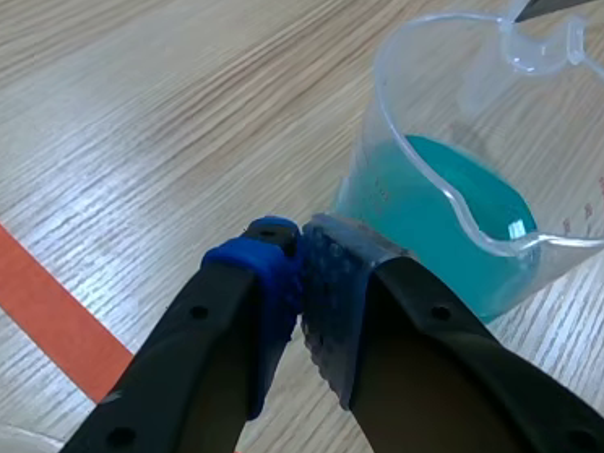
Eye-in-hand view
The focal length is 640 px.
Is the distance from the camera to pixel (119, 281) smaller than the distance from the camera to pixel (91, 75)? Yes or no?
Yes
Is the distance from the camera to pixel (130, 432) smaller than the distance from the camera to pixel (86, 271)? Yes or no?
Yes
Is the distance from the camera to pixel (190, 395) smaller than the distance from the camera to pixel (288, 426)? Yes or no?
Yes
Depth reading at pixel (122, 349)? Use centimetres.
21.0 centimeters
